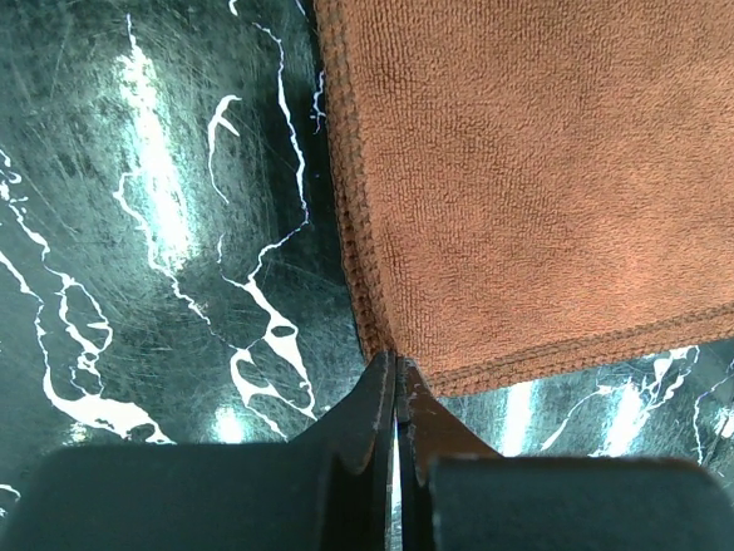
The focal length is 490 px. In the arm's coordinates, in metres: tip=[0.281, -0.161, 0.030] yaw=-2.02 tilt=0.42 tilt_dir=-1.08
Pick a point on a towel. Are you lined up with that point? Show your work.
Towel: at (565, 188)
Where the gripper would land: (388, 347)
Error right in the image ≈ 0.057 m
Error up in the image ≈ 0.048 m
Image right, in the arm's axes = (cos(yaw), sin(yaw)) = (cos(-2.02), sin(-2.02)) = (-0.434, -0.901)
Image up, in the arm's axes = (-sin(yaw), cos(yaw)) = (0.901, -0.434)
Move = error right * image right + error up * image up = 0.057 * (-0.434, -0.901) + 0.048 * (0.901, -0.434) = (0.019, -0.072) m
Goal = tip + move = (0.281, -0.161) + (0.019, -0.072) = (0.300, -0.233) m
Length of the move = sqrt(0.019^2 + (-0.072)^2) = 0.074 m
Lined up (within 0.02 m)? 0.074 >= 0.02, so no
